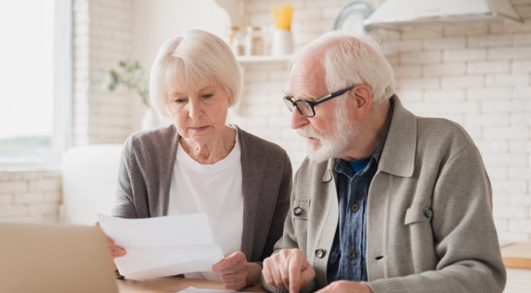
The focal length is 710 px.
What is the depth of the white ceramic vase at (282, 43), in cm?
449.2
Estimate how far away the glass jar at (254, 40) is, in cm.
466.4
